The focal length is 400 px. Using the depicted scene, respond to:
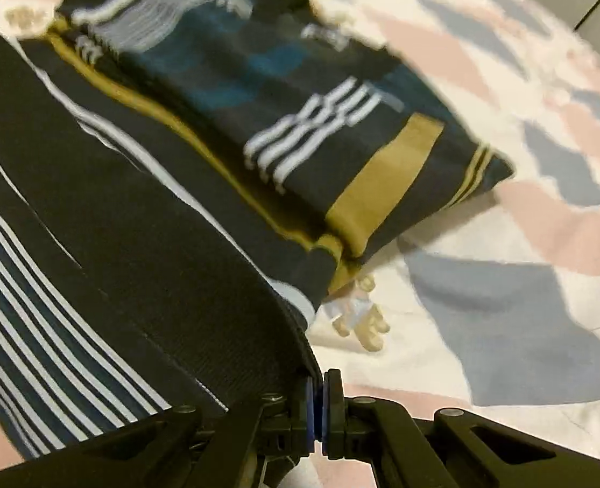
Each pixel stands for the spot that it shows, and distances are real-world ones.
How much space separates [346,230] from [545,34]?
2.521 feet

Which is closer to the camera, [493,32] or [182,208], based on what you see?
[182,208]

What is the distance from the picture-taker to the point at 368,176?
9.69 inches

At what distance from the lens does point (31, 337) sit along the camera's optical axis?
181 mm

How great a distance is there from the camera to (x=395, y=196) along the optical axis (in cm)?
24.9

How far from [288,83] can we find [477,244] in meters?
0.201

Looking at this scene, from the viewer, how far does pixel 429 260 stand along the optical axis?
29.3 centimetres

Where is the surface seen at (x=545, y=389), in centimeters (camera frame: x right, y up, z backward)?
(17.7, -10.0, -23.5)

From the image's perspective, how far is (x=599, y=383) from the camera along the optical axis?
0.223 m

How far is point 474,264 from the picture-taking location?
0.973ft

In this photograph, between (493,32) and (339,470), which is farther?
(493,32)

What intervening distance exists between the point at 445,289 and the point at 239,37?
28.1cm

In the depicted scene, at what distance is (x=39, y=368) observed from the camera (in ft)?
0.573

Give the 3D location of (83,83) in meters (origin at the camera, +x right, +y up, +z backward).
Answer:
(-0.185, 0.143, -0.288)

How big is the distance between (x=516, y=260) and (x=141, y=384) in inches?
11.48

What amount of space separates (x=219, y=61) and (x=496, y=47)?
1.479ft

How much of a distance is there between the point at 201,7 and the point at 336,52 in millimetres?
146

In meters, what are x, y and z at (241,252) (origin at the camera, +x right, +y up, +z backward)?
(-0.035, -0.005, -0.236)

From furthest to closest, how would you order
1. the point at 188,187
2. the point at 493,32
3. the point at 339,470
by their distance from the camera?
the point at 493,32, the point at 188,187, the point at 339,470

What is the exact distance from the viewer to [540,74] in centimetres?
52.5

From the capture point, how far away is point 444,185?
0.894ft

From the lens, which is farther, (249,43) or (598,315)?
(249,43)

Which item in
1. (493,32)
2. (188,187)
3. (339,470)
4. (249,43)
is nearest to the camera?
(339,470)
